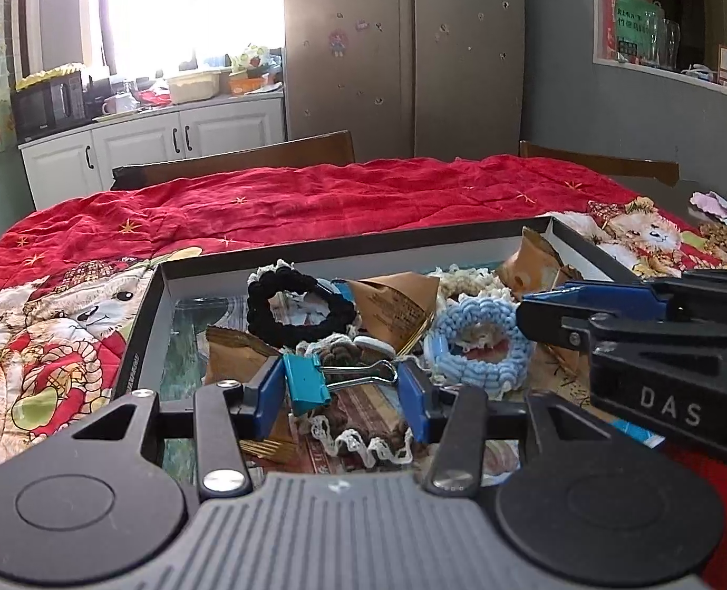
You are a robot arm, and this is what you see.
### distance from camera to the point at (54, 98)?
~120.8 centimeters

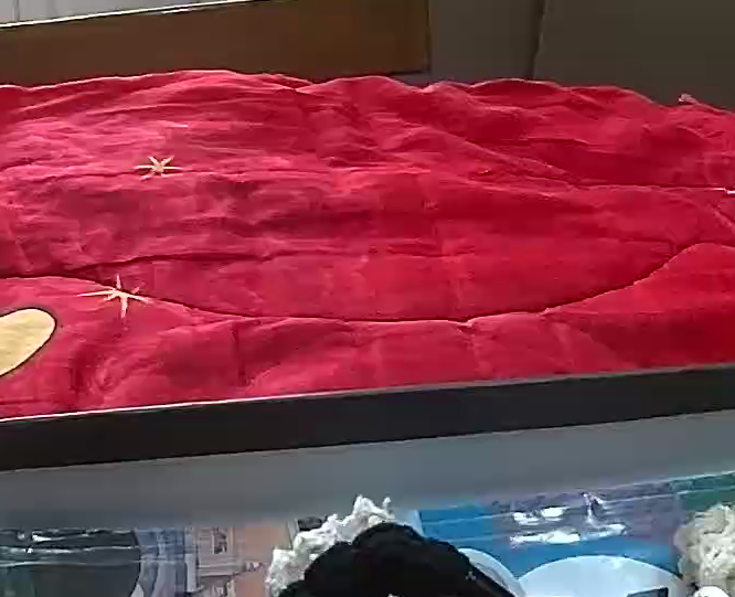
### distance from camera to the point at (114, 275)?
~29.0 centimeters

